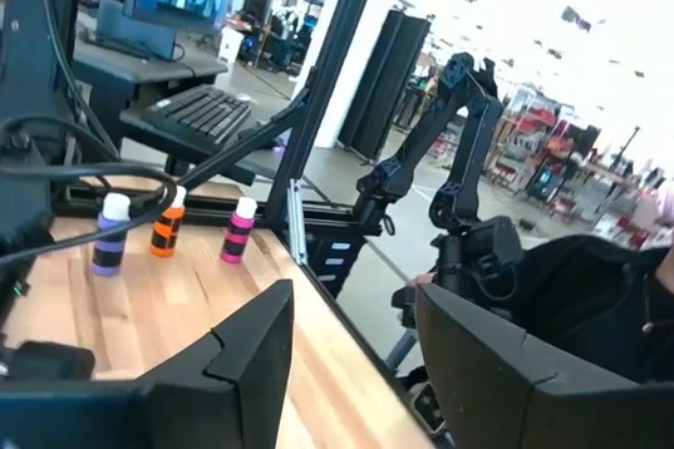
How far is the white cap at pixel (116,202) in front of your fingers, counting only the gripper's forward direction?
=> approximately 13.6 inches
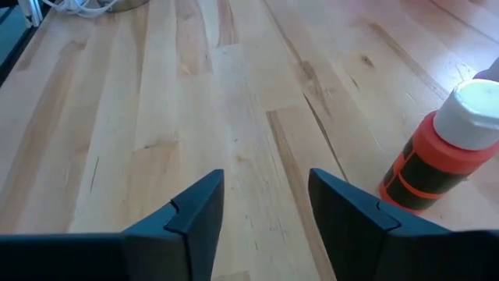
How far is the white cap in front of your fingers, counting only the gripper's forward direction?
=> approximately 0.4 inches
